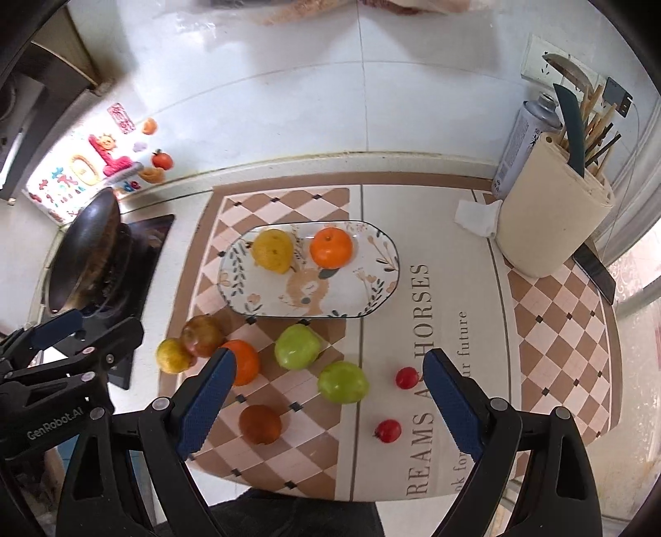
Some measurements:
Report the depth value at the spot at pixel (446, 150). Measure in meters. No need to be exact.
Roughly 0.40 meters
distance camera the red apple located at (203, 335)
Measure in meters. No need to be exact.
Roughly 0.32 meters
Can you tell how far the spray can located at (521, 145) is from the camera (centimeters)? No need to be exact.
Roughly 28 centimeters
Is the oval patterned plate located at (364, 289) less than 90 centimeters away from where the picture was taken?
Yes
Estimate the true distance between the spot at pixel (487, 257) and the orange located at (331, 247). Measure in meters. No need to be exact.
Roughly 0.26 meters
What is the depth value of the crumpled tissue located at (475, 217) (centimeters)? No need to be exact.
Roughly 39 centimeters
